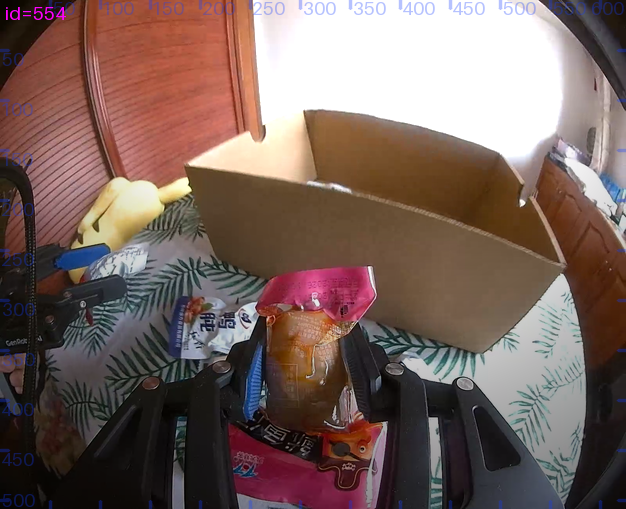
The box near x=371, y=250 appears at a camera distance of 15 cm.
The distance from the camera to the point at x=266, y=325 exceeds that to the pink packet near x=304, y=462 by 3 cm.
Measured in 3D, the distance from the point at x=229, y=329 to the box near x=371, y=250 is 13 cm.
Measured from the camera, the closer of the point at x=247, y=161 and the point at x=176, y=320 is the point at x=176, y=320.
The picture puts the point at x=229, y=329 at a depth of 19 cm.
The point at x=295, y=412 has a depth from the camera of 8 cm.
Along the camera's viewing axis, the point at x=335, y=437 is 8 cm out.
